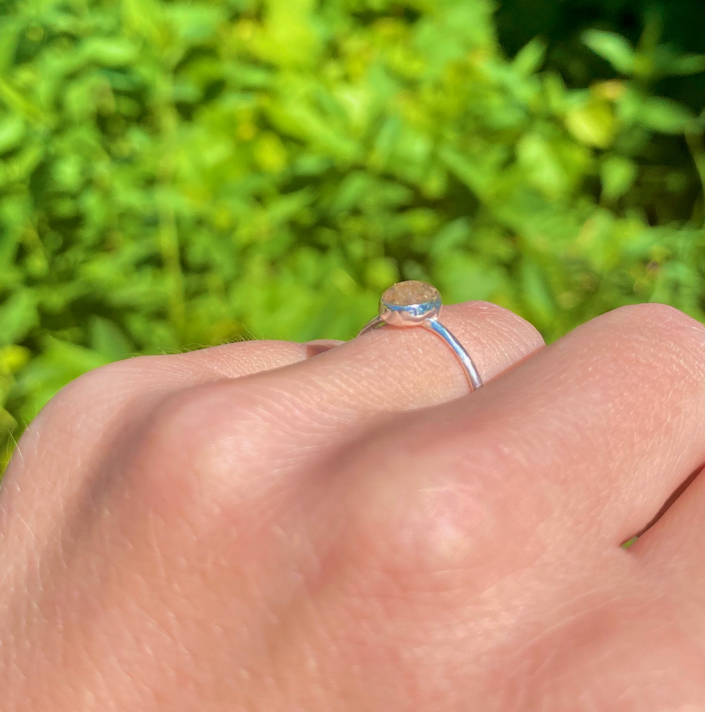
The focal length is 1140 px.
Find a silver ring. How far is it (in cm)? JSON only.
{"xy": [421, 314], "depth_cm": 13.4}
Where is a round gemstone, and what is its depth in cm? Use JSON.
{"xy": [410, 293], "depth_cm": 13.6}
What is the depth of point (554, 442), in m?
0.111
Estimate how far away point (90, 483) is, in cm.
12.1
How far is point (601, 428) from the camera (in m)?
0.114
